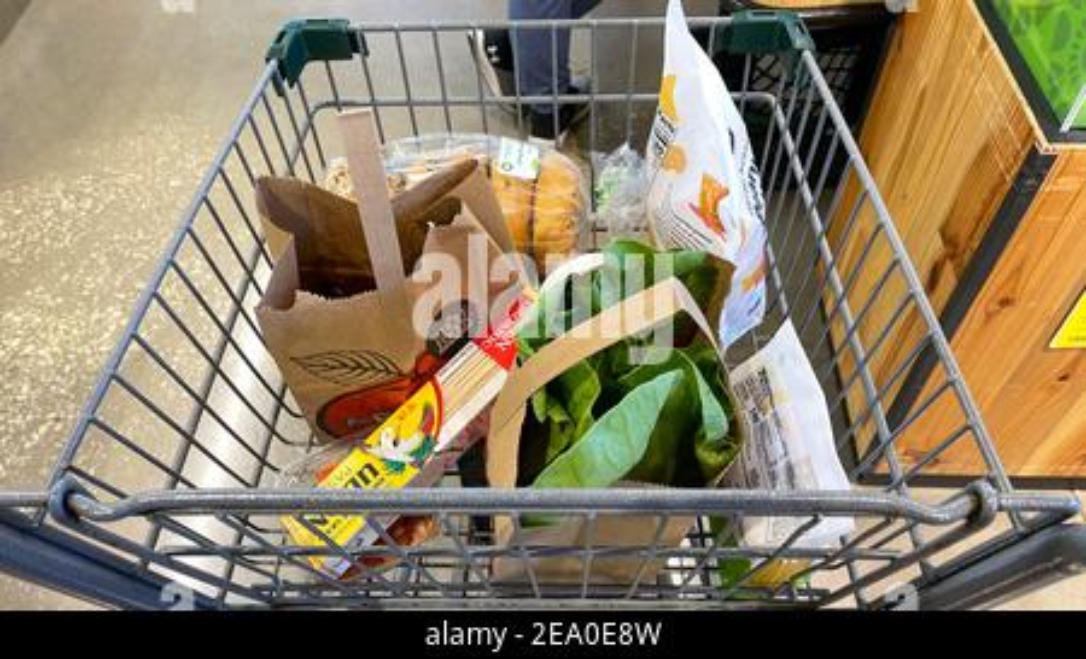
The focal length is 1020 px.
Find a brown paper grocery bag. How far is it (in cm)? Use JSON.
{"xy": [377, 252], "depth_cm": 82.3}
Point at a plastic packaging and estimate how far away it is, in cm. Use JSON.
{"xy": [512, 177], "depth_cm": 104.1}
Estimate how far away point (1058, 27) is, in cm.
103.3
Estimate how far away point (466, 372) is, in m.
0.859
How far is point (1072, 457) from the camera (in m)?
1.447
